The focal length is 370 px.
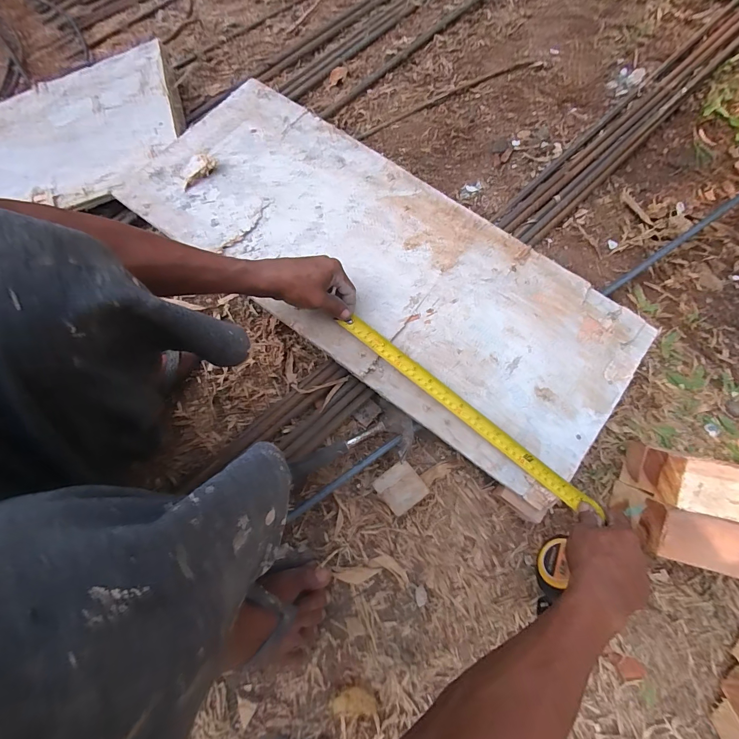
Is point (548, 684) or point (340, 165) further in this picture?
point (340, 165)

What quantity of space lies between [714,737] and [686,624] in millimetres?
116

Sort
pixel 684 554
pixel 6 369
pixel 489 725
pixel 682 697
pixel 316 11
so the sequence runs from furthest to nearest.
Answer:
pixel 316 11
pixel 682 697
pixel 684 554
pixel 489 725
pixel 6 369

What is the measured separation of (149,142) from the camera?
581mm

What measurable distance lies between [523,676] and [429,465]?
266mm

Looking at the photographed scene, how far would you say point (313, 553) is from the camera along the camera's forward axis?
0.496 meters

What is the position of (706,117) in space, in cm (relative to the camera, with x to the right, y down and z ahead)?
(62.7, -46.9, 68.1)

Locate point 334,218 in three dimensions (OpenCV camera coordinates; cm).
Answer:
(-5.1, -22.4, 54.1)

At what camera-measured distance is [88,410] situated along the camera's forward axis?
9.08 inches

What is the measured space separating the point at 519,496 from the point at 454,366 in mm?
181

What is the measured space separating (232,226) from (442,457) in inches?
17.53

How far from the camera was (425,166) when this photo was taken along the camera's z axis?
2.099 ft

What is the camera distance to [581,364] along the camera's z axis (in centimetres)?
49.2

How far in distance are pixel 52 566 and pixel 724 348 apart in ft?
2.600

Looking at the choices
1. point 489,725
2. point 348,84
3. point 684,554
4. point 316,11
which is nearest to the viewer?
point 489,725

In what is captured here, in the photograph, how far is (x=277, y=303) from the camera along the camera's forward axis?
1.622ft

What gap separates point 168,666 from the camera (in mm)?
140

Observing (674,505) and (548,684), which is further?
(674,505)

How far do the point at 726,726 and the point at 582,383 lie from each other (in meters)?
0.414

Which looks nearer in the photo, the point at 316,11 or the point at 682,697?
the point at 682,697

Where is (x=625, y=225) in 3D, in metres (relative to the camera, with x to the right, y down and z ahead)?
(0.423, -0.238, 0.605)

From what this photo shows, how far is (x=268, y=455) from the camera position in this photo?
0.713 ft

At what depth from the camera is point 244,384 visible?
55.4 centimetres
